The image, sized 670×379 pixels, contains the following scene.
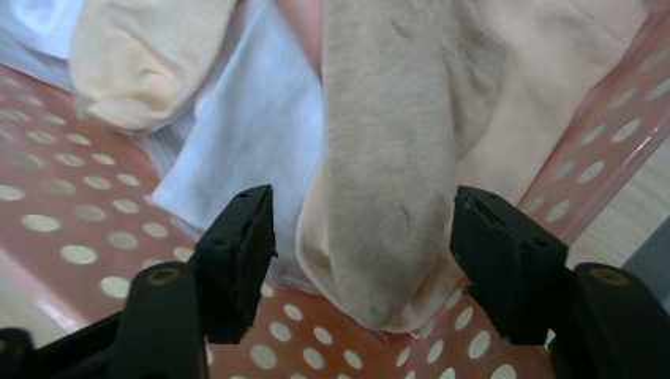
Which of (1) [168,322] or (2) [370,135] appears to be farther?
(2) [370,135]

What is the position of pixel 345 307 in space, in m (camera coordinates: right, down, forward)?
(0.004, 0.042, 0.123)

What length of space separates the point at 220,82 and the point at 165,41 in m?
0.031

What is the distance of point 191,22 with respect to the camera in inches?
5.08

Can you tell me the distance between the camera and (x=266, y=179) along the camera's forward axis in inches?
5.36

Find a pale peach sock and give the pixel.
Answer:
(538, 101)

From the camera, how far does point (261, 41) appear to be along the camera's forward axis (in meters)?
0.130

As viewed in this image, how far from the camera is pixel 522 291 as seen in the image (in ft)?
0.215

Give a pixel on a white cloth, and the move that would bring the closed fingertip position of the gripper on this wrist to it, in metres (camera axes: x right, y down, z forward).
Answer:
[236,149], offset (-0.045, -0.021, 0.016)

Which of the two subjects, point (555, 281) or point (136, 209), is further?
point (136, 209)

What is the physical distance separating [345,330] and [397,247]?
1.88 inches

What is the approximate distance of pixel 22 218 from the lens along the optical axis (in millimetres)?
98

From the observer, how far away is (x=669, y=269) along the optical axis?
6.6cm

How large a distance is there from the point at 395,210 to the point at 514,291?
6.1cm

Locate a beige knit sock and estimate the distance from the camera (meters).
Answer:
(387,182), 0.129 meters

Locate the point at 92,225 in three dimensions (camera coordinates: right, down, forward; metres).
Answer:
(-0.079, 0.012, 0.111)

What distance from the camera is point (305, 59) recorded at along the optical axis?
14.1 centimetres

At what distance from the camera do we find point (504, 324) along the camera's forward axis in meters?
0.070

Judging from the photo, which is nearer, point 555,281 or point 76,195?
point 555,281

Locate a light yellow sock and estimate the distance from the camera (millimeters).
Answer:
(141, 54), 138 millimeters

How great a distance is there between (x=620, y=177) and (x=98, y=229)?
15.7 centimetres
